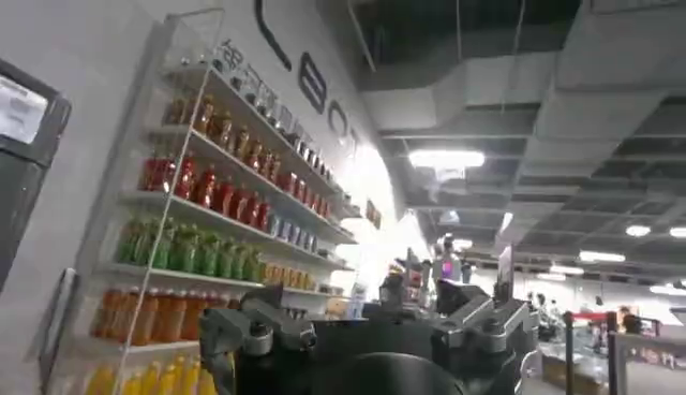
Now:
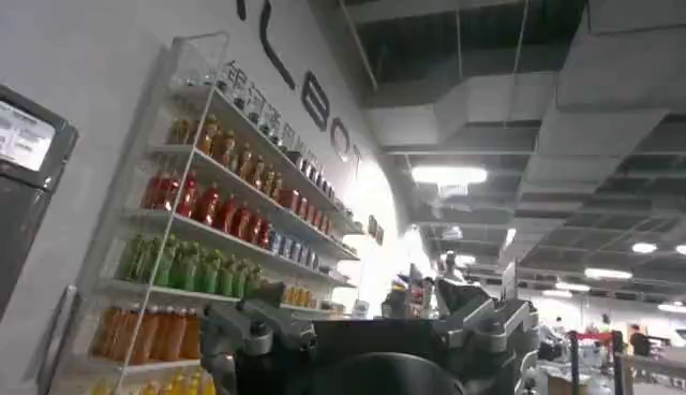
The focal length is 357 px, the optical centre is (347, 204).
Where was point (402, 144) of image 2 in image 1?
[400, 128]
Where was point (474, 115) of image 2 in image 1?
[472, 98]
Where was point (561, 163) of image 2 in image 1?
[559, 147]
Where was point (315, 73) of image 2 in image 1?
[312, 55]
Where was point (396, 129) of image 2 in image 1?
[393, 112]
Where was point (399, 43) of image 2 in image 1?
[397, 24]
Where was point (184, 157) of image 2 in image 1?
[181, 138]
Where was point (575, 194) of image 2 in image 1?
[572, 178]
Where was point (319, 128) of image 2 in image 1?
[317, 110]
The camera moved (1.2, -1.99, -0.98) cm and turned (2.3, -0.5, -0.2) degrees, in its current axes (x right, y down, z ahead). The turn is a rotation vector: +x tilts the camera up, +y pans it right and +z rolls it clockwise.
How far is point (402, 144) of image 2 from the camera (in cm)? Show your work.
Same point in image 1: (400, 128)
Lens distortion: small
With the camera's turn undone = (400, 128) rotated by (-2.3, 0.5, 0.2) degrees = (403, 143)
Shift in x = 403 − 402 = 1 px, too small to triangulate
Depth ≈ 561.0 cm
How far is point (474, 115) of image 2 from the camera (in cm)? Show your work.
Same point in image 1: (472, 98)
Lens distortion: small
With the camera's turn undone = (472, 98) rotated by (-2.3, 0.5, 0.2) degrees = (474, 114)
Shift in y = 114 − 115 = -1 px, too small to triangulate
Depth ≈ 507.6 cm
